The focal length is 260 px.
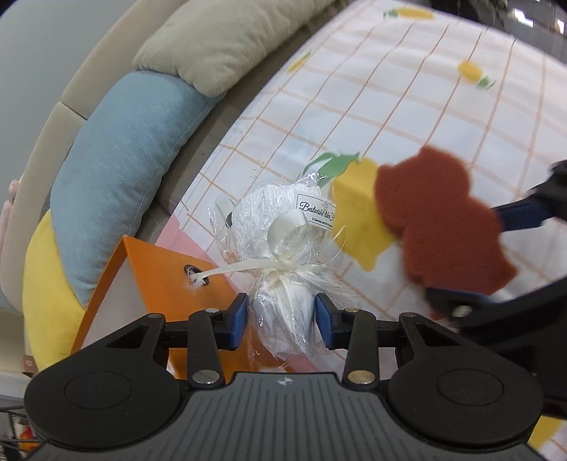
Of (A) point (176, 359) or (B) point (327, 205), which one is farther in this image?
(B) point (327, 205)

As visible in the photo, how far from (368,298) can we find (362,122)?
0.578 ft

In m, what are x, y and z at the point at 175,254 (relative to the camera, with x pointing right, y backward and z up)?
(-0.105, -0.239, -0.016)

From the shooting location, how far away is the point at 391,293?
0.634 ft

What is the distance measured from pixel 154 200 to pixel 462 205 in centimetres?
46.5

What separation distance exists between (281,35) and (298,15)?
0.052 meters

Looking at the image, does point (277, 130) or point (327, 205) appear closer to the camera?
point (327, 205)

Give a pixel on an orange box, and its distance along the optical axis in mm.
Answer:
[155,283], 176 mm

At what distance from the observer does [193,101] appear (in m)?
0.350

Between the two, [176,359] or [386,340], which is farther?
[176,359]

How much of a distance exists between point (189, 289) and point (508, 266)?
9.23 inches

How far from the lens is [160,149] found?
1.149ft

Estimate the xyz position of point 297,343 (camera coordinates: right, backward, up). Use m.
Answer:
(0.006, -0.132, -0.056)

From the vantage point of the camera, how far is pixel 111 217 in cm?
34.3

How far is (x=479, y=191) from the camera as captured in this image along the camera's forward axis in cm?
17.5

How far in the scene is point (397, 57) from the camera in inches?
9.82

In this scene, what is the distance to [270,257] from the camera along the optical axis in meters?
0.143

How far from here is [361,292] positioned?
0.206 metres
